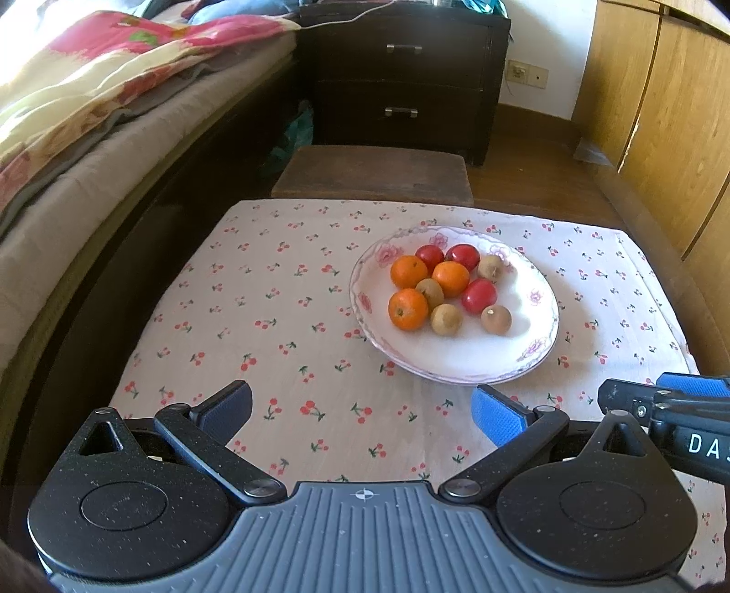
Question: For this photo, is point (215,383) or point (446,138) closer to the camera?
Answer: point (215,383)

Question: Tell me: point (538,191) or point (479,270), which is nearer the camera?
Answer: point (479,270)

Question: Which is the more faraway one, point (185,209) or point (295,381)?
Answer: point (185,209)

Question: Along the viewing direction, how far away is point (115,214)? [cm] No need to be exact. Digits only.
Answer: 28

Question: What is the Euclidean distance between point (185,209) and point (295,381)? [cm] No need to be exact. Digits only.
Answer: 28

Question: Judging from the image, how far is point (115,214) from point (479,270)? [cm] No need to be exact. Digits only.
Answer: 38

Question: Distance of point (215,383) relative to point (538,191)? [cm] No need to be exact. Digits only.
Answer: 103

